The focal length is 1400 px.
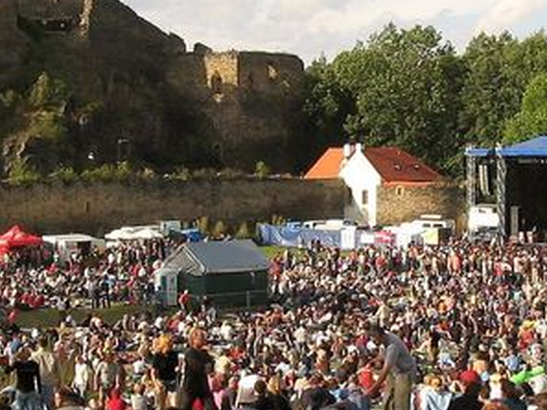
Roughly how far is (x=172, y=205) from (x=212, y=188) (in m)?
1.94

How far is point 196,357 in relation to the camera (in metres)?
13.3

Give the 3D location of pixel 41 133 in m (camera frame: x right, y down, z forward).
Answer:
(-8.13, -2.51, 48.71)

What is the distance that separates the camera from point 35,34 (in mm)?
55357

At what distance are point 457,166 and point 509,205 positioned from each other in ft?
47.8

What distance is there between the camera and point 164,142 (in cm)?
5557

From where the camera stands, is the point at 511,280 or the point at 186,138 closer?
the point at 511,280

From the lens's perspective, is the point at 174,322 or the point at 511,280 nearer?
the point at 174,322

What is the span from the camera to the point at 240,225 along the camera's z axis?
161ft

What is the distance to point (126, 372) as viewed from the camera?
1824cm

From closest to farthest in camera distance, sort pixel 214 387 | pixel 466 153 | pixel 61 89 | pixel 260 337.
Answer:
pixel 214 387
pixel 260 337
pixel 466 153
pixel 61 89

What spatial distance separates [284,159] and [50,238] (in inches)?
865

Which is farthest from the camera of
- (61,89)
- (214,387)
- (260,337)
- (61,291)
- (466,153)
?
(61,89)

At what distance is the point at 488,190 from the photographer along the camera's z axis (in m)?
44.0

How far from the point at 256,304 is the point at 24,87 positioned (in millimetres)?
22943

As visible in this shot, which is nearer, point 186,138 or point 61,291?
point 61,291

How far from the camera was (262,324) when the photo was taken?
968 inches

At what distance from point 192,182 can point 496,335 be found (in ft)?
86.5

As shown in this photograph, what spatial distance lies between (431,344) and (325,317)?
383 cm

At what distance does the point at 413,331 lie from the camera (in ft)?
77.3

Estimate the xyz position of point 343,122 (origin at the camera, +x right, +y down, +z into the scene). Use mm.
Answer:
(3000, -3557, 59989)

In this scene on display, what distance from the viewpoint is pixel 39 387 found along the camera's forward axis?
15163 millimetres

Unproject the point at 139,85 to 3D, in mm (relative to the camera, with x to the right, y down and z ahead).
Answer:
(-5406, -4812, 55969)
